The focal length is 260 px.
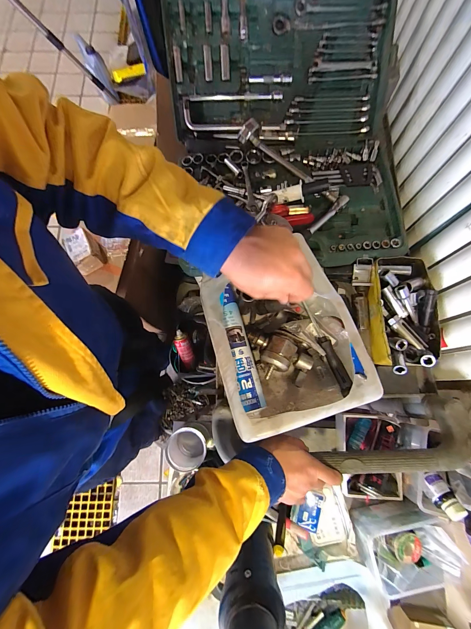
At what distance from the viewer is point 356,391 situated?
0.327 meters

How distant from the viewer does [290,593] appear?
1.479 feet

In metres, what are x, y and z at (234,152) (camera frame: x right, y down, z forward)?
(0.000, -0.415, 0.701)

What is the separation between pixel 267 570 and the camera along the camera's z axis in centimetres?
38.3

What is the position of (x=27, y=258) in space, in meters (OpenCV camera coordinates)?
(-0.153, -0.039, 0.198)

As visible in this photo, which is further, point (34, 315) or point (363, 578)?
point (363, 578)

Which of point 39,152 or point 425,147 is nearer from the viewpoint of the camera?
point 39,152

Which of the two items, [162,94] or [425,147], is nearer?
[425,147]

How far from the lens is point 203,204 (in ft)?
0.943

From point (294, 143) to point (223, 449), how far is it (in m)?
0.755

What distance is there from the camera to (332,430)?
1.939 ft

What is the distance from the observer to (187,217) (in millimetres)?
287

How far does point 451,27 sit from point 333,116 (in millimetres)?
275

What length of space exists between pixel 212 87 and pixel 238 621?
1.027m

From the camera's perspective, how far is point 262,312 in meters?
0.449

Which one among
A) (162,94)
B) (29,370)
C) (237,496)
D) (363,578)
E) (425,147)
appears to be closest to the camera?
(29,370)

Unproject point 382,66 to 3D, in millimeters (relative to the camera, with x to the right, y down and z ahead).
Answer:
(368, -610, 675)

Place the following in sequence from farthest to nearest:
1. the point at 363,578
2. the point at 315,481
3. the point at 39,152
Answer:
the point at 363,578, the point at 315,481, the point at 39,152

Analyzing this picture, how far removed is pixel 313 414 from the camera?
0.316 metres

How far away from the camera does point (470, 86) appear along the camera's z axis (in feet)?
1.814

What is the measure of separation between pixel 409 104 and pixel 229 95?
0.485 m

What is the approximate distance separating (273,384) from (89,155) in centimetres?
37.7

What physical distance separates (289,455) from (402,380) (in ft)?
1.135
